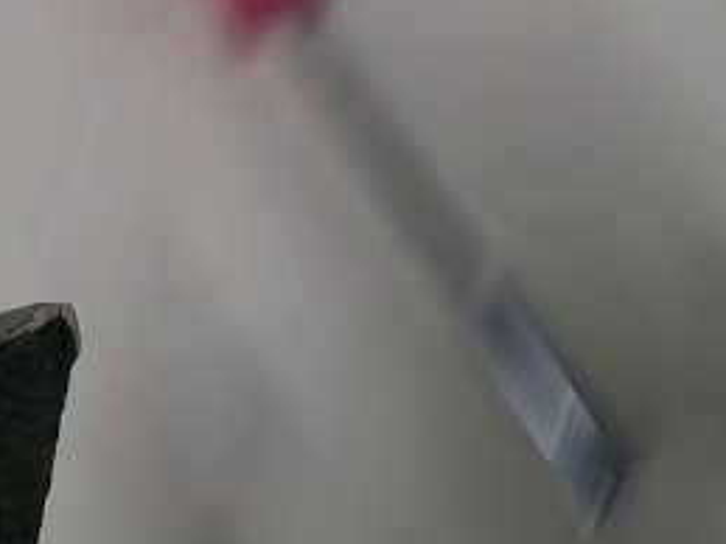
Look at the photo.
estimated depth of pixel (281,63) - 17.0 centimeters.
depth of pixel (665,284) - 15.5 centimeters.
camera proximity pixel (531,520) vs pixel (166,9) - Pixel (531,520).
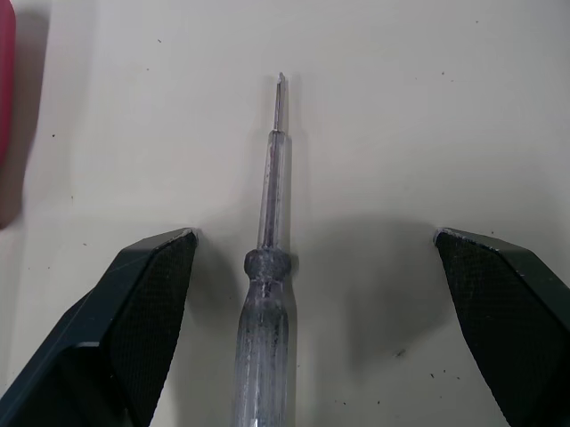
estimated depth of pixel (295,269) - 9.9 centimeters.
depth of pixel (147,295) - 6.9 centimeters.
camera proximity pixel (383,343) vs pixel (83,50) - Pixel (383,343).
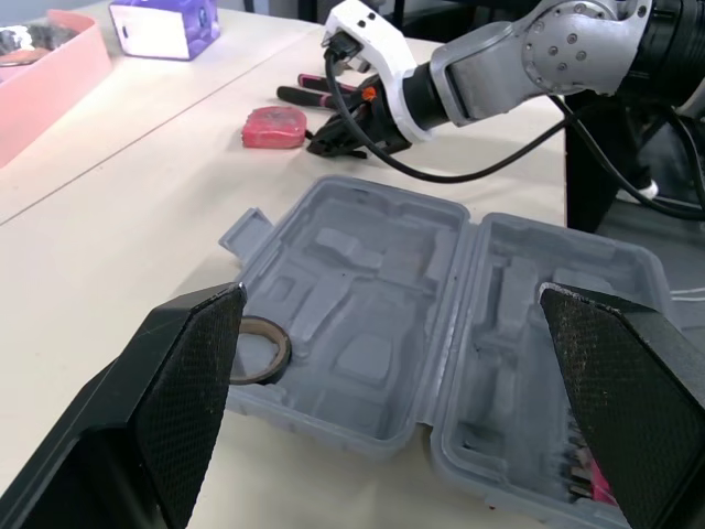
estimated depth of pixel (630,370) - 6.9 centimeters.
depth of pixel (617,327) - 7.3 centimeters.
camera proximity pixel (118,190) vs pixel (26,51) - Pixel (118,190).
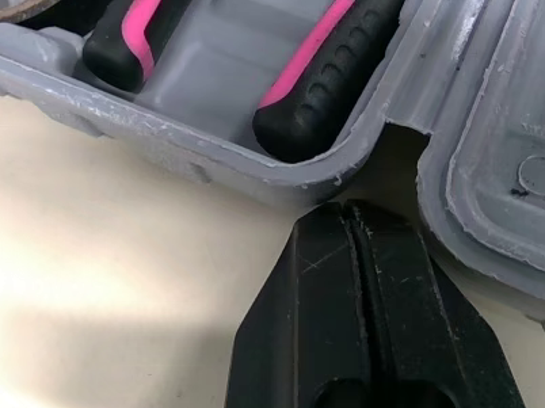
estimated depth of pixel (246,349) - 6.2 centimeters.
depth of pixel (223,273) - 9.9 centimeters.
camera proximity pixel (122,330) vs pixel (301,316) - Pixel (301,316).
